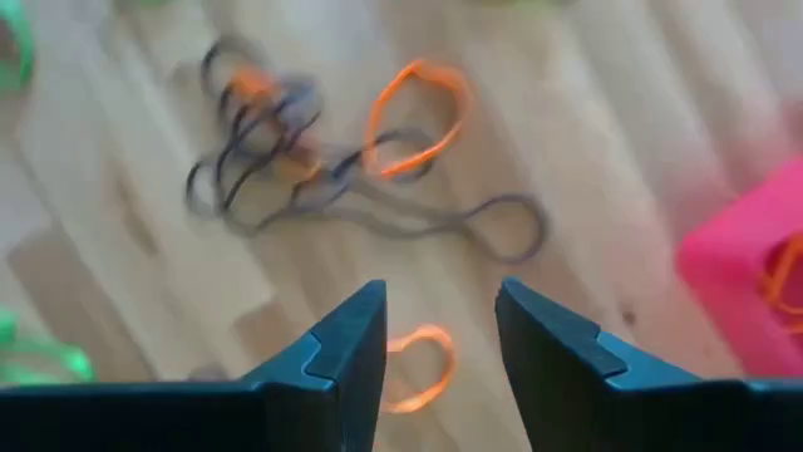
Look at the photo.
TCP advance needed to reach the glossy pink basket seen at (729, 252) (cm): 8
required lateral move for the glossy pink basket: right
